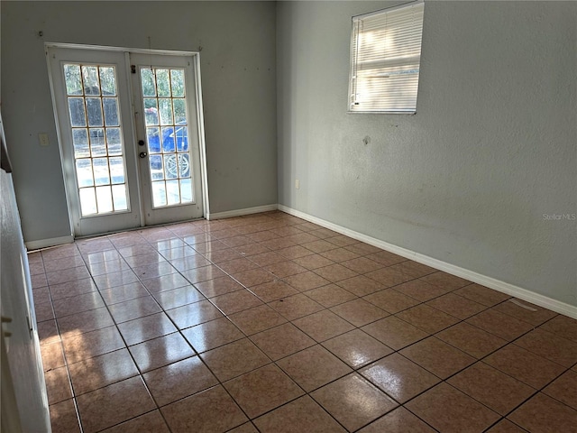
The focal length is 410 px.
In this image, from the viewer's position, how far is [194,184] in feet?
16.6

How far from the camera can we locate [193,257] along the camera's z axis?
3824 mm

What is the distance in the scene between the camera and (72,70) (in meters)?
4.06

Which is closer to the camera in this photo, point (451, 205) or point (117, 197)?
point (451, 205)

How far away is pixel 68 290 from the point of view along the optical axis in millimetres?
3143

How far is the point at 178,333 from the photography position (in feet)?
8.36

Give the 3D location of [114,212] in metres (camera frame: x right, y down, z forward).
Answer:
(-1.95, -0.05, 4.56)

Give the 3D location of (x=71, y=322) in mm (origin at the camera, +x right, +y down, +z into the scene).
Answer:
(-1432, 699, 2678)

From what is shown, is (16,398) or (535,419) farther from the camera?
(535,419)

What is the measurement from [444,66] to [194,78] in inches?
111

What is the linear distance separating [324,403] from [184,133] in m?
3.73

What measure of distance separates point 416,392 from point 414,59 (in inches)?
105

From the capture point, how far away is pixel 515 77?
277 centimetres

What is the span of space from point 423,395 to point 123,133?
387 centimetres

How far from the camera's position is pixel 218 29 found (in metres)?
4.64

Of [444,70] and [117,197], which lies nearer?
[444,70]

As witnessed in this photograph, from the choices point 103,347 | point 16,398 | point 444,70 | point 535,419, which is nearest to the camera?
point 16,398

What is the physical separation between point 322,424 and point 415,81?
2.81 meters

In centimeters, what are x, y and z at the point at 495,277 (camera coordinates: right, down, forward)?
(159, 47, 311)

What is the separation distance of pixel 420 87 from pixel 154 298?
2.72 m

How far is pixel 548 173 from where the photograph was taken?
269cm

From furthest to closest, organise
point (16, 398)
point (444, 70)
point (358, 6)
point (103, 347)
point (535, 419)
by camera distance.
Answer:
point (358, 6) > point (444, 70) > point (103, 347) > point (535, 419) > point (16, 398)

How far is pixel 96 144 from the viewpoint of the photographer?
14.1 feet
